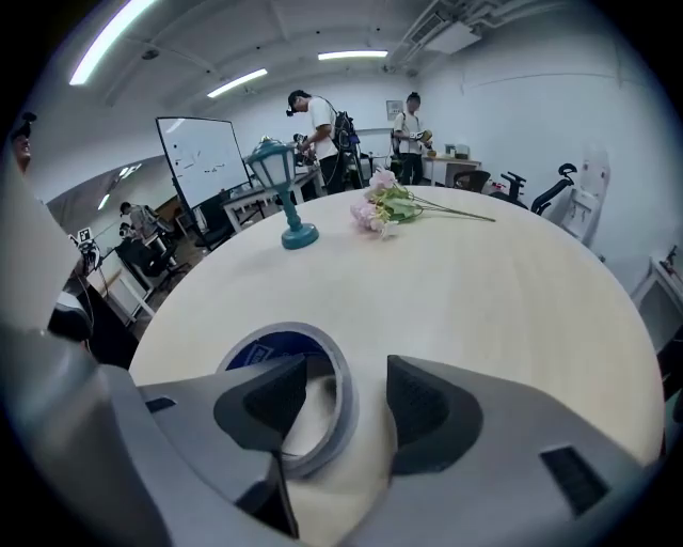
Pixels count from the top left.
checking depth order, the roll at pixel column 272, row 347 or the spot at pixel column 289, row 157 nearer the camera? The roll at pixel column 272, row 347.
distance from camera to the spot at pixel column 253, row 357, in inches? ~4.4 inches.
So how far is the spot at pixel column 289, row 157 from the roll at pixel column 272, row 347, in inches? ~10.0 inches.
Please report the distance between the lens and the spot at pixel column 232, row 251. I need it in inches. ~13.8 inches.
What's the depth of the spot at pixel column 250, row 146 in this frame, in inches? ~126.7 inches.
